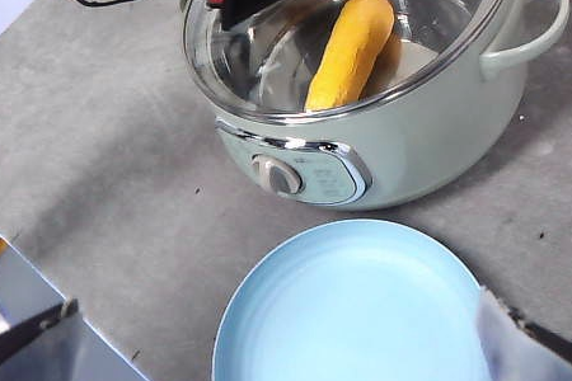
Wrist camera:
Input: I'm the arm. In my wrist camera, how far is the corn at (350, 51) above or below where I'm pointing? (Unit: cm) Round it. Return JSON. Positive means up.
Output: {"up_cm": 2}
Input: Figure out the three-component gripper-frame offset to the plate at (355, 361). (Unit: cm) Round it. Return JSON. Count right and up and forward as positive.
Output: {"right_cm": 5, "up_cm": -18, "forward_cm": 22}
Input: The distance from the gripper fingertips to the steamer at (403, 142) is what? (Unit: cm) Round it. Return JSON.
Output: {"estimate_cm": 26}
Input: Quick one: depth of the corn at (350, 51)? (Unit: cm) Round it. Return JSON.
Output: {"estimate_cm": 44}
